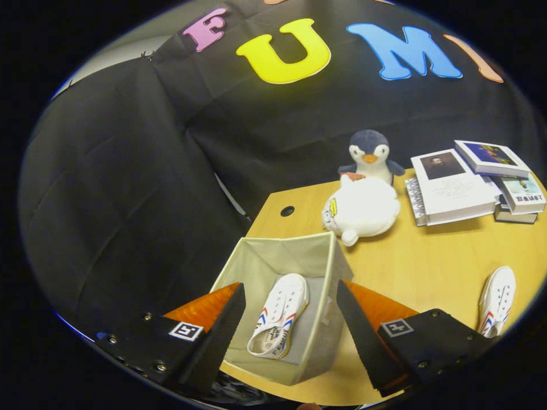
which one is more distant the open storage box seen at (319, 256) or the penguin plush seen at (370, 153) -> That's the penguin plush.
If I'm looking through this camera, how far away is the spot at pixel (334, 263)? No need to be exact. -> Its depth is about 220 mm.
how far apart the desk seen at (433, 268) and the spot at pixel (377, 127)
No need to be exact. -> Looks like 543 mm.
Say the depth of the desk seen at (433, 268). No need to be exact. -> Looks like 242 mm.
